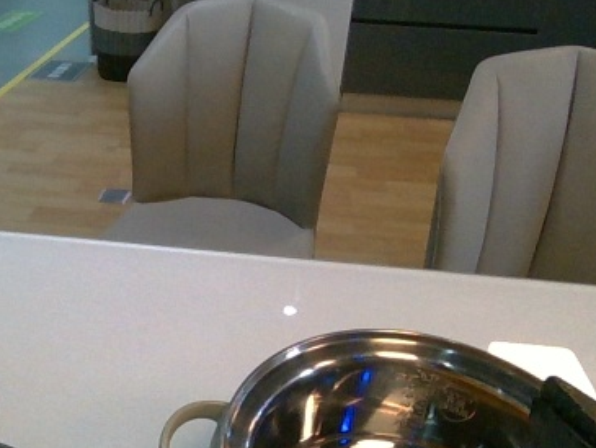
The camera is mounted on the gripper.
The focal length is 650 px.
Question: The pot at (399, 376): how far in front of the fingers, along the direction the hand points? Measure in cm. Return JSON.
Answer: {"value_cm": 26.8}

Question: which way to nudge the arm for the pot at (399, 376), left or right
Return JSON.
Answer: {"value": "right"}

